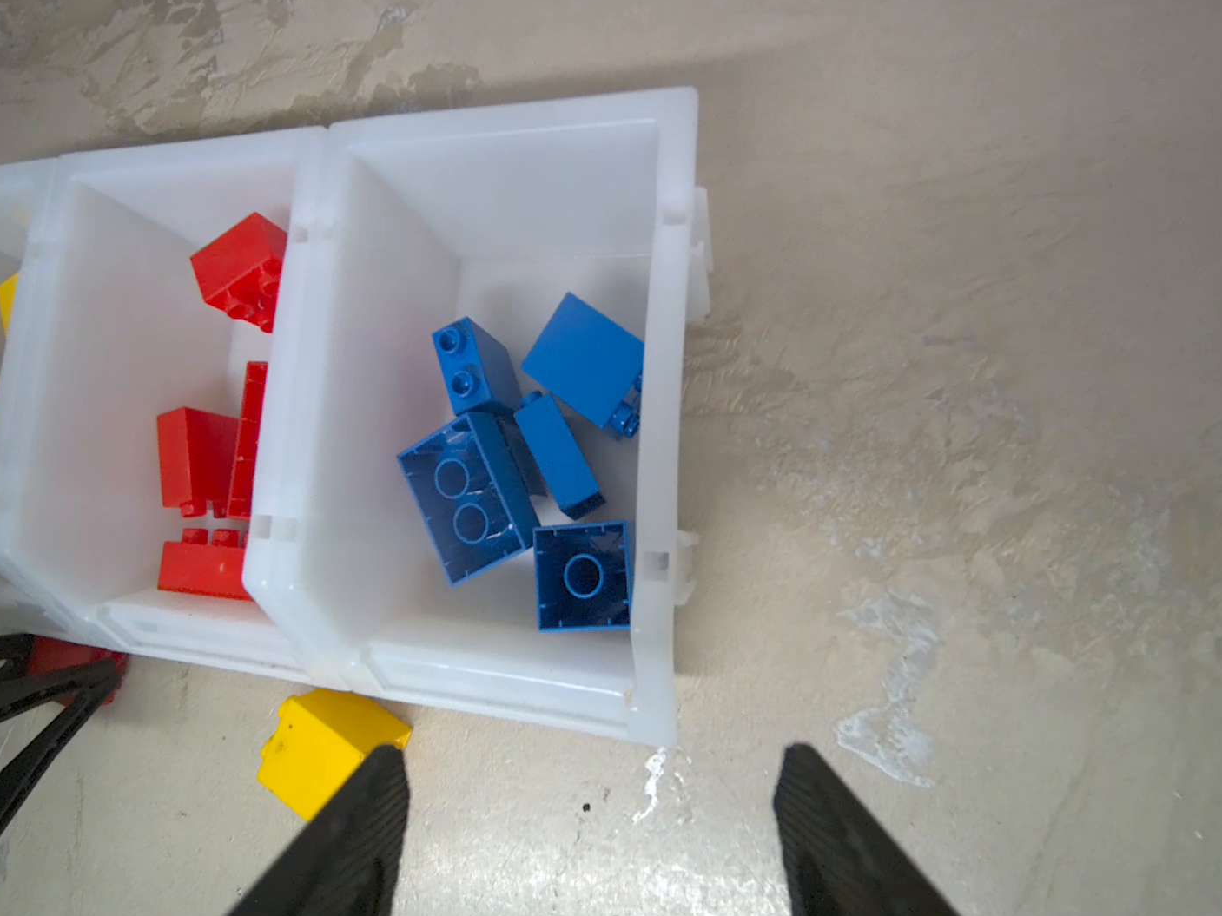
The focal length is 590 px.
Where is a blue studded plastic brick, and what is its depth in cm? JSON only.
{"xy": [587, 353], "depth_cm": 20.8}
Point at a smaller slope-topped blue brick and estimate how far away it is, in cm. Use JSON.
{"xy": [477, 367], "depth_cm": 21.1}
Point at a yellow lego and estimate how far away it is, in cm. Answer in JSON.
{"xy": [333, 726], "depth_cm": 22.0}
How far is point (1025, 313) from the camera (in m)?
0.206
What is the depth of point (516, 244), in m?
0.238
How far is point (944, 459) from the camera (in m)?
0.207
